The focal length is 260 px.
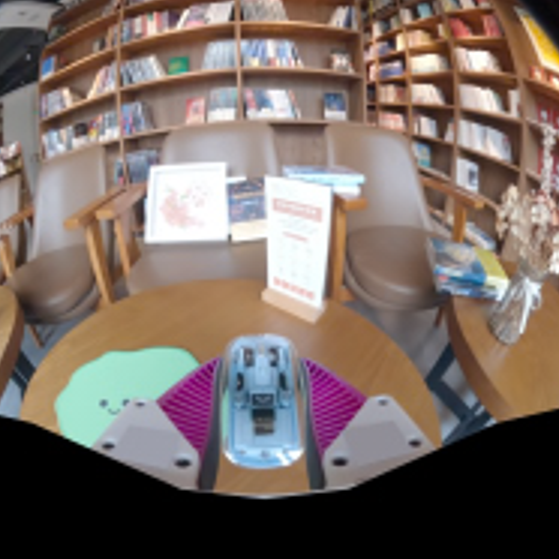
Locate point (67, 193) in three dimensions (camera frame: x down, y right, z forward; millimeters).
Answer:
(-355, -918, 815)

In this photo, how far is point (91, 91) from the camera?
45.03 inches

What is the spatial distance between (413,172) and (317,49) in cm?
140.5

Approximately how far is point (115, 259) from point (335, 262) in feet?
2.786

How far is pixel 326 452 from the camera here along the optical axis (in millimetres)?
72

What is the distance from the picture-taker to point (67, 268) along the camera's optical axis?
72.3 cm

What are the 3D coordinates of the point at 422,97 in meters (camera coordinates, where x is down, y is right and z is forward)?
(-1.826, 1.526, 1.907)

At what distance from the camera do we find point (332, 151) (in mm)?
910

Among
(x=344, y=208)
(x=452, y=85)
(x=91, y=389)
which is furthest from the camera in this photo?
(x=452, y=85)

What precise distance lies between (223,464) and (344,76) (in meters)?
2.122

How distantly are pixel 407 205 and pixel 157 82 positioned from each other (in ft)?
5.700

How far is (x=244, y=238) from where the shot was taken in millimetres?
887

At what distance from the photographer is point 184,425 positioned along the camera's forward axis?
0.281 feet

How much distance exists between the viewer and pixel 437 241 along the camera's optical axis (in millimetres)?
571

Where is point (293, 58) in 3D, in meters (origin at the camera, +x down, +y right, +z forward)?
(-1.452, 0.116, 1.279)

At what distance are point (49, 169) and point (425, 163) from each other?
3.302m

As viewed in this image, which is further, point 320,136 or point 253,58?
point 320,136

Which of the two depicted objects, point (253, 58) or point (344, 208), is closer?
point (344, 208)

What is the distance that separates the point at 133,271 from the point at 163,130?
4.421 ft

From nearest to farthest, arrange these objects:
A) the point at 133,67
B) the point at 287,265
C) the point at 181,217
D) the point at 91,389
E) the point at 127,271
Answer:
the point at 91,389 < the point at 287,265 < the point at 127,271 < the point at 181,217 < the point at 133,67

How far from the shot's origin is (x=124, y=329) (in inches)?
15.52

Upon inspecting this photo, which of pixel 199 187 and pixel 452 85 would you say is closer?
pixel 199 187

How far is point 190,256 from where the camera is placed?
80.0 centimetres
